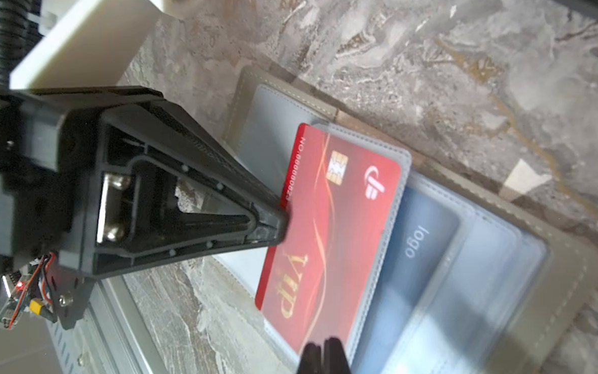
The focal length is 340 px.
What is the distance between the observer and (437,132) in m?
0.121

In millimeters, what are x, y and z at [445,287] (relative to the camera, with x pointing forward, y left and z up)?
(112, -49, -31)

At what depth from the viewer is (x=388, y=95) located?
133 millimetres

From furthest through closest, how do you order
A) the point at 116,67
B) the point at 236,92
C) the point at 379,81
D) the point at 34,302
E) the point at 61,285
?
the point at 34,302, the point at 61,285, the point at 236,92, the point at 116,67, the point at 379,81

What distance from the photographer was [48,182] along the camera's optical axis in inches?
4.85

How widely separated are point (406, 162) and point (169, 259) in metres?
0.104

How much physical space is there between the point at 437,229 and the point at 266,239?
0.240 feet

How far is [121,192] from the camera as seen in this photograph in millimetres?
143

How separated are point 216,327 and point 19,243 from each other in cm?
11.3

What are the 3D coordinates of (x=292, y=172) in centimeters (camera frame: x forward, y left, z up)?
(14.8, 0.3, 0.6)

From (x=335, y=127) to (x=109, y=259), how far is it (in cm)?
10.7

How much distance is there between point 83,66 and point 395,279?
0.145m

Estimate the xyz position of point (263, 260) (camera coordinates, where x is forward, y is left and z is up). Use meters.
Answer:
(0.171, 0.017, -0.033)

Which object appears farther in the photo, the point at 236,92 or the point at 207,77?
the point at 207,77

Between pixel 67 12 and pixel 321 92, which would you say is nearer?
pixel 67 12

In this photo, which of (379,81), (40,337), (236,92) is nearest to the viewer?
(379,81)

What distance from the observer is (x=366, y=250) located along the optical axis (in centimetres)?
12.3

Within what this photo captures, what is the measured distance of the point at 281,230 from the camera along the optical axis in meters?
0.149

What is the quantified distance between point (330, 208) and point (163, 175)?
0.260 ft

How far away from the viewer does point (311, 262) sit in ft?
0.465

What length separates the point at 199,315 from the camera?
0.215 meters

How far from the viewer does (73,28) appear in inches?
4.82

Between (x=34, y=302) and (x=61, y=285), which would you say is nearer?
(x=61, y=285)
